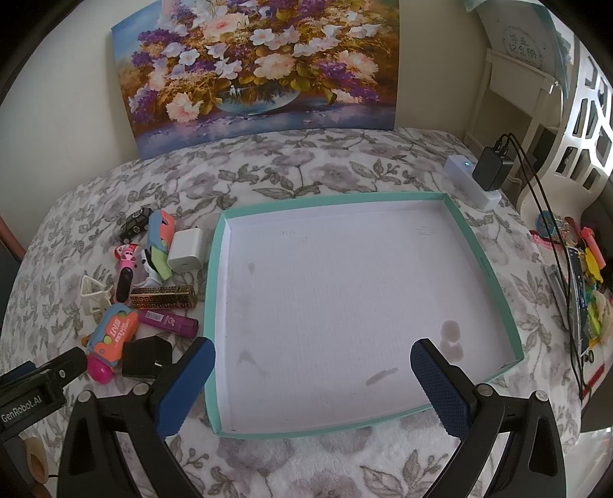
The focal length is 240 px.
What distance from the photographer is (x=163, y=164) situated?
0.392 metres

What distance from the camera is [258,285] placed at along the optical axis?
0.234 metres

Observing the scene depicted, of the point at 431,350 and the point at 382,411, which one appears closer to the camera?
the point at 431,350

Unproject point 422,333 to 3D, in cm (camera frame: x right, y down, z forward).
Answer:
(10.7, 6.0, 20.2)

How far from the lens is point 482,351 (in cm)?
18.5

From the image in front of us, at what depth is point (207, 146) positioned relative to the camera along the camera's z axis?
41.0 centimetres

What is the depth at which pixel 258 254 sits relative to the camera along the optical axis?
25.4cm

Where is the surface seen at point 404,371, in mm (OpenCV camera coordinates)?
(83, 90, 185)

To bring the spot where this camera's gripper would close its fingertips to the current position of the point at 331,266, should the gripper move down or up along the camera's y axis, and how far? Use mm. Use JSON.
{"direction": "up", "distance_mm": 40}

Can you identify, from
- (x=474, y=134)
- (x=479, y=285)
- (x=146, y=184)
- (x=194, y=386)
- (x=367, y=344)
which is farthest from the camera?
(x=474, y=134)

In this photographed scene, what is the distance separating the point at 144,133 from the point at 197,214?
332 mm

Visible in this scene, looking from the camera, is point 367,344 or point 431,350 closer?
point 431,350

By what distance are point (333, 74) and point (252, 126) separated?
19.6 centimetres

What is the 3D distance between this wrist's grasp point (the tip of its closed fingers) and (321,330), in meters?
0.082

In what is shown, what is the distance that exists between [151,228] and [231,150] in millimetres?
238

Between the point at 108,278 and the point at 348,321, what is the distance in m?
0.329

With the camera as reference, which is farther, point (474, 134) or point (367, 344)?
point (474, 134)

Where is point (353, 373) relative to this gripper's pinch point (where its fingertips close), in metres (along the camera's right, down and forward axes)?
(0.035, 0.053, 0.057)

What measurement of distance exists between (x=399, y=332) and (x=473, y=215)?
9.21 inches

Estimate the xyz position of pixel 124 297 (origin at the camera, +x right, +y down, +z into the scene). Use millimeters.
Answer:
(-218, 32, 211)

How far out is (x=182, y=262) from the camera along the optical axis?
236 millimetres

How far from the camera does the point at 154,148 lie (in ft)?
1.320

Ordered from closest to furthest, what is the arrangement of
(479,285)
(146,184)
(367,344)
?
(367,344), (479,285), (146,184)

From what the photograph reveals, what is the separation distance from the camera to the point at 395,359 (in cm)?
19.1

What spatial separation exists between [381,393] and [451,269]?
6.31 inches

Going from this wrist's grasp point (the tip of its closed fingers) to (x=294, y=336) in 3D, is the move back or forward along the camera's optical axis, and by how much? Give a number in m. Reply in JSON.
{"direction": "forward", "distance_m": 0.077}

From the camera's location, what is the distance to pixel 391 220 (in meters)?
0.275
